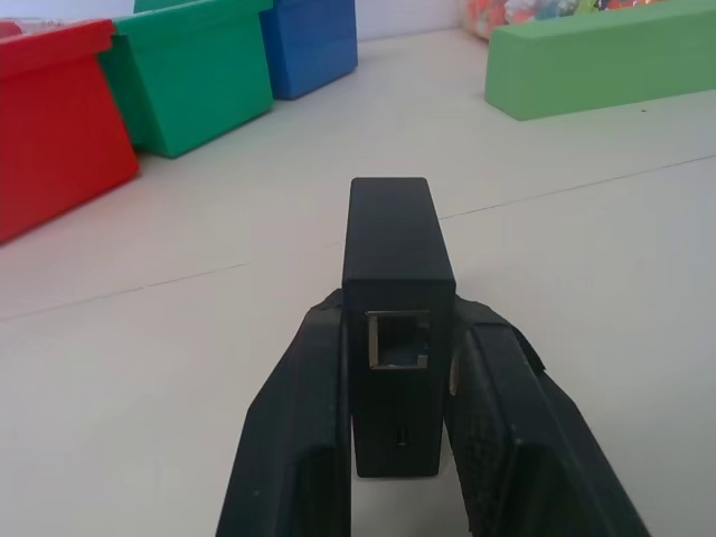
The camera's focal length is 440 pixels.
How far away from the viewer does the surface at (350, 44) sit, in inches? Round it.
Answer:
Close to 16 inches.
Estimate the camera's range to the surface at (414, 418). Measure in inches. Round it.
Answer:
Depth: 3 inches.
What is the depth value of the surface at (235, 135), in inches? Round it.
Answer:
12 inches.
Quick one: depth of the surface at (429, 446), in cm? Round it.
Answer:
It's about 9 centimeters away.
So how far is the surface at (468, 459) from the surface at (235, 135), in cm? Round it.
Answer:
Looks like 29 centimeters.
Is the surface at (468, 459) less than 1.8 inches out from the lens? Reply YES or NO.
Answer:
NO.
